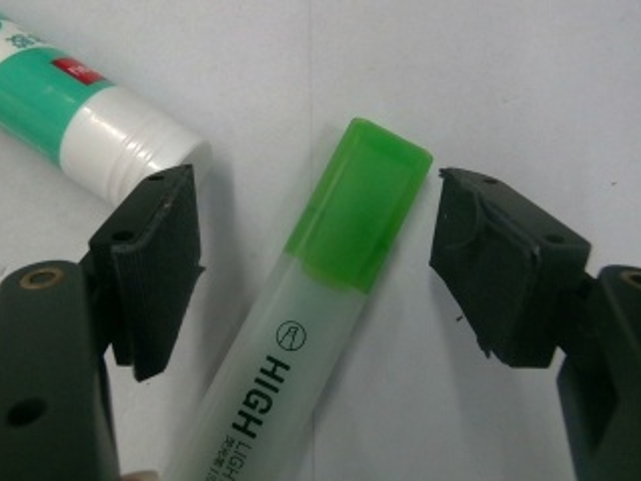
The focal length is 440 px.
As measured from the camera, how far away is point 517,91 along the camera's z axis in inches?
5.05

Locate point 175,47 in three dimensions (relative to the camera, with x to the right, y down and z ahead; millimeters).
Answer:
(-41, -55, 120)

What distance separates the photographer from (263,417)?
0.329ft

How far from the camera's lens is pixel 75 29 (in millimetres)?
118

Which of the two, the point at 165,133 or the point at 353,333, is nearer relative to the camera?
the point at 165,133

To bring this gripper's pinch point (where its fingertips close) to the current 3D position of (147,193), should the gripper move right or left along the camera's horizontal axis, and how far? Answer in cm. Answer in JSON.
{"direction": "left", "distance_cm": 3.0}

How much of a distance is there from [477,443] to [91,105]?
0.418ft

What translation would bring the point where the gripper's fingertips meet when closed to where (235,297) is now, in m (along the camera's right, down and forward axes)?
(-0.020, 0.020, 0.008)

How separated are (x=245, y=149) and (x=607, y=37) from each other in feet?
0.364

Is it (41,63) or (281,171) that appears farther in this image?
(281,171)

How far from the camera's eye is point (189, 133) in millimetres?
99

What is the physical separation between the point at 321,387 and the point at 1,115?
0.324 feet

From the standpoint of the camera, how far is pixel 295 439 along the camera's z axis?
10.4 centimetres

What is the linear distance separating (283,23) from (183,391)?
4.16 inches

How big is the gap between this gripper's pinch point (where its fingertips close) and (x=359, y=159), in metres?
0.020

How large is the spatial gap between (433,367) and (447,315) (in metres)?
0.014

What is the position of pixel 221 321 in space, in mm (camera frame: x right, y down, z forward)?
(-27, 22, 115)

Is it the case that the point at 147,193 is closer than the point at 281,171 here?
Yes

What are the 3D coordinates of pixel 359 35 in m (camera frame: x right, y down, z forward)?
(0.011, -0.059, 0.125)

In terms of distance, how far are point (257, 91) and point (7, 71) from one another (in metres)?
0.060

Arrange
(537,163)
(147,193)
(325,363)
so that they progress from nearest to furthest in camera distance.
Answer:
(147,193) < (325,363) < (537,163)

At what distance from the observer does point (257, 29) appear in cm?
12.2

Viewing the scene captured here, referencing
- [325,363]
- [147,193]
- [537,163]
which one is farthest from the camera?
[537,163]

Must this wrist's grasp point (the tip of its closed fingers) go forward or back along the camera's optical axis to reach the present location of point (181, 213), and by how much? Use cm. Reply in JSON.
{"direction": "back", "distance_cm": 2.3}

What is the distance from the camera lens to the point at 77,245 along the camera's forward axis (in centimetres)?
11.3

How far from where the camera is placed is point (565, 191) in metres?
0.127

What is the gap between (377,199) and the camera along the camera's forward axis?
107mm
